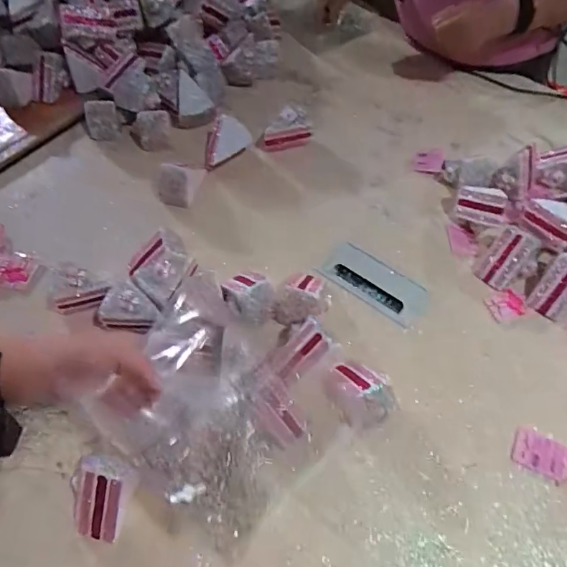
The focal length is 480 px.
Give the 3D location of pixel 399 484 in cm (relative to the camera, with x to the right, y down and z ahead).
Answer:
(13.9, 24.0, 57.6)

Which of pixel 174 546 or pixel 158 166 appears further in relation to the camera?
pixel 158 166

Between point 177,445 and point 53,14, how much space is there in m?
0.882

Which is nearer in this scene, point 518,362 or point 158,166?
point 518,362

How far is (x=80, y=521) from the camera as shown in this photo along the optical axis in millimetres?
547

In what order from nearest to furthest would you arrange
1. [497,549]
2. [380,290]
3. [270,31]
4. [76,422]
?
[497,549]
[76,422]
[380,290]
[270,31]

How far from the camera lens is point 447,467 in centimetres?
58.3

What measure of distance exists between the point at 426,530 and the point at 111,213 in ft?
2.218

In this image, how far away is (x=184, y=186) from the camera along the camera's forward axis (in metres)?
0.789

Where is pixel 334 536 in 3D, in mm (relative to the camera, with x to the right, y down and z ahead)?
(58, 289, 548)

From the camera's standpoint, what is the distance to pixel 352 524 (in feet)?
1.819

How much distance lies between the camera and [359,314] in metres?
0.703

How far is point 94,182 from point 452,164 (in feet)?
2.043

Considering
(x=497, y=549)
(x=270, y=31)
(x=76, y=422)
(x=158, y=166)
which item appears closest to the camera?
(x=497, y=549)

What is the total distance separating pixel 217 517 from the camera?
0.402 metres

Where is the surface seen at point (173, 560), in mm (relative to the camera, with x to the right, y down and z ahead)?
(-124, 311, 540)

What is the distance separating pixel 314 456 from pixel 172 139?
615 mm

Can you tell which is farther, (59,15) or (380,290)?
(59,15)

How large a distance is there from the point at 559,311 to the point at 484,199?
0.191 m

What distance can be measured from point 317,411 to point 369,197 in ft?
1.314

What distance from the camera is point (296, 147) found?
2.873 feet

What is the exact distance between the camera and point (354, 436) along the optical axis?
0.598 meters

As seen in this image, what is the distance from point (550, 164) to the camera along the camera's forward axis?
781 mm
